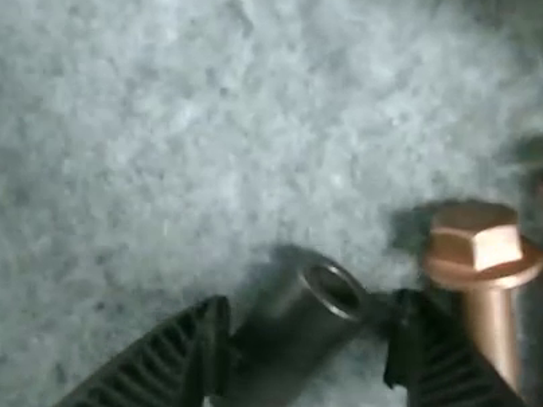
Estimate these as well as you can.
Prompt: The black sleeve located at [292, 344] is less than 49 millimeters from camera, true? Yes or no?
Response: No.

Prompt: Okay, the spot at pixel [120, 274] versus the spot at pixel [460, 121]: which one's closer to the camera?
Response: The spot at pixel [460, 121].

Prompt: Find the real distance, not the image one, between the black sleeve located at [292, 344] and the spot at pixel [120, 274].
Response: 43 millimeters.

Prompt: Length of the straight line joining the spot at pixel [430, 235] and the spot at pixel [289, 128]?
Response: 33 millimeters.

